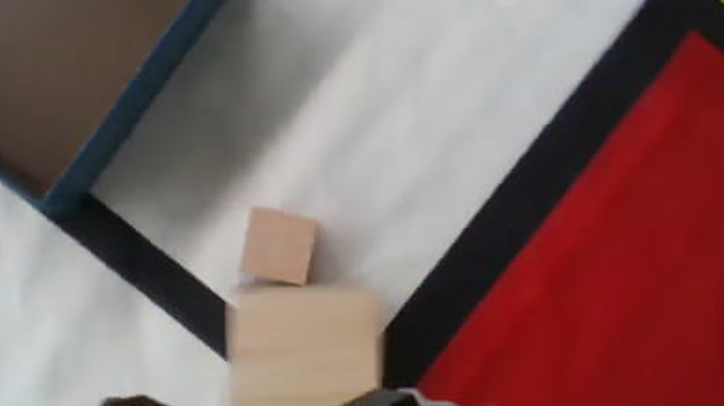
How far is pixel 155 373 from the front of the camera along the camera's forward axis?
38.5 cm

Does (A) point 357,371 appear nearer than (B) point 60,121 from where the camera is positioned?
Yes

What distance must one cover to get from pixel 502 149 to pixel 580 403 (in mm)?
126

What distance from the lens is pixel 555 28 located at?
16.40 inches

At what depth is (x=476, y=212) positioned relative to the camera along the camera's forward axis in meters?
0.410

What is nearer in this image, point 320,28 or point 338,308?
point 338,308

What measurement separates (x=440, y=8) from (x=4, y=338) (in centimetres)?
25.8

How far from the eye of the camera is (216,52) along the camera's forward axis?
39.1cm

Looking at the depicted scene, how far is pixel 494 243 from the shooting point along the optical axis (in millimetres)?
411

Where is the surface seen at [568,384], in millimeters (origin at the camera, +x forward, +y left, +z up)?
(416, -97, -86)

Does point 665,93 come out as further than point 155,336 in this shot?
Yes

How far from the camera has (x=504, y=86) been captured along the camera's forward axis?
1.353 feet

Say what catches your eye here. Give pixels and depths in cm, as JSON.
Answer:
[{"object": "gift box", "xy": [153, 80], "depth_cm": 35.5}]

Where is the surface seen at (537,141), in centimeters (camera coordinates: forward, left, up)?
(41.5, -8.4, 3.0)

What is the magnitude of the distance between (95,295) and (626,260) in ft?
0.831

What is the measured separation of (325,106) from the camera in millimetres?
399

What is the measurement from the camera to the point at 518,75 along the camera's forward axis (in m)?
0.414

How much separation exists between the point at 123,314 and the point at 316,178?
11.0 cm
